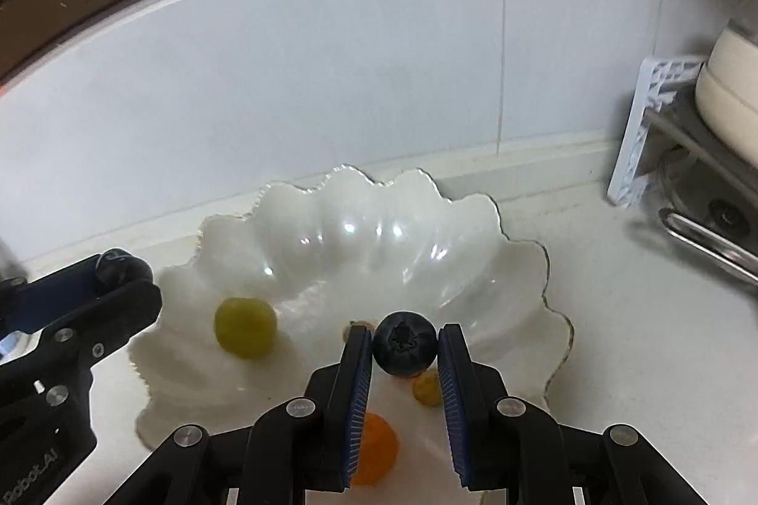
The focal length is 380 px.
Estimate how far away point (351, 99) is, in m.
0.29
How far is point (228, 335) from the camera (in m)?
0.24
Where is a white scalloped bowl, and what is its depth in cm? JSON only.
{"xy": [342, 250], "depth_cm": 32.0}
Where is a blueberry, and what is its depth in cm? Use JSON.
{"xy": [403, 344], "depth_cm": 12.0}
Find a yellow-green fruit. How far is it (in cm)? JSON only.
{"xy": [243, 320], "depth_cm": 24.2}
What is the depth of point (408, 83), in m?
0.29
